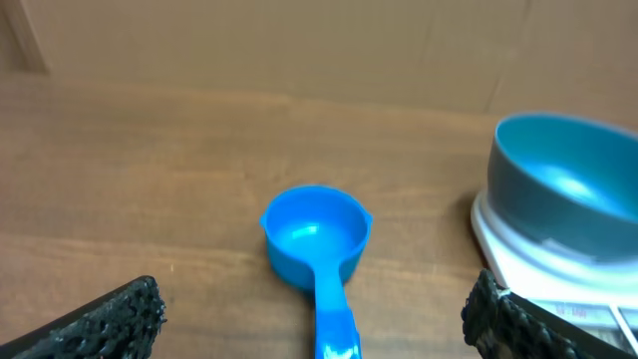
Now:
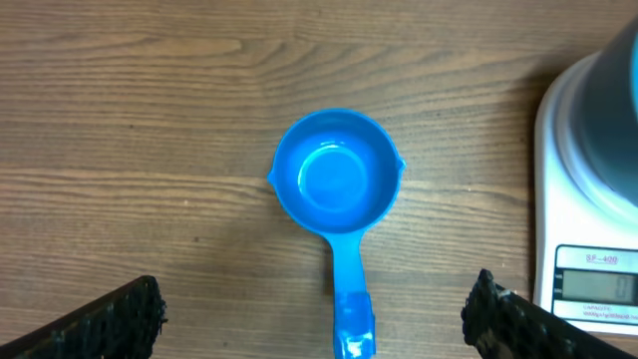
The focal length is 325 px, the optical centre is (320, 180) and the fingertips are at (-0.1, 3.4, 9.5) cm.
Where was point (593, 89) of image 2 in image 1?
[495, 179]
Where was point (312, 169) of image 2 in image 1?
[295, 235]
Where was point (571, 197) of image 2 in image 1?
[519, 263]
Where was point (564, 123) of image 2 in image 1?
[489, 211]
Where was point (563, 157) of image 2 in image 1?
[499, 233]
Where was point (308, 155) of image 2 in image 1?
[292, 226]
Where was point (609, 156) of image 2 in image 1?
[530, 217]
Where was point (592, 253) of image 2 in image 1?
[560, 308]
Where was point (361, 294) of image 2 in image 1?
[344, 312]
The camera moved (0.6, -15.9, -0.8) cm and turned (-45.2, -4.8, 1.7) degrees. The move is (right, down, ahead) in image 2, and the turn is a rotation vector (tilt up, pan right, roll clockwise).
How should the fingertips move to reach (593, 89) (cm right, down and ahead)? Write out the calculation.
Match in image 1: (495, 179)
Lens distortion: small
With the camera's turn undone = (495, 179) rotated by (45.2, 4.8, -1.7) degrees = (619, -173)
Shift in y = -173 - 89 = -262 px
Pixels from centre = -173 - 180 = -353 px
Depth = (focal length * move down - pixels from centre * move ahead) / shift = (325 * (-15.9) - (-353) * (-0.8)) / (-262) = (-5167.5 - 282.4) / (-262) = -5449.9 / (-262) = 20.8 cm
Right of the camera: about 17.7 cm
Down from the camera: about -5.9 cm
From the fingertips = (right, down, depth) - fingertips = (17.7, -5.9, 20.8) - (-0.1, 3.4, 9.5) = (17.8, -9.3, 11.3) cm
Between the fingers? no
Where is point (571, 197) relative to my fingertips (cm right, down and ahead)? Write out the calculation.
Match in image 1: (519, 263)
Lens distortion: small
With the camera's turn undone = (519, 263) rotated by (45.2, 4.8, -1.7) degrees = (590, -27)
Shift in y = -27 - 197 = -224 px
Pixels from centre = -27 - 180 = -207 px
Depth = (focal length * move down - pixels from centre * move ahead) / shift = (325 * (-15.9) - (-207) * (-0.8)) / (-224) = (-5167.5 - 165.6) / (-224) = -5333.1 / (-224) = 23.8 cm
Right of the camera: about 18.7 cm
Down from the camera: about 1.3 cm
From the fingertips = (right, down, depth) - fingertips = (18.7, 1.3, 23.8) - (-0.1, 3.4, 9.5) = (18.8, -2.1, 14.3) cm
Between the fingers? no
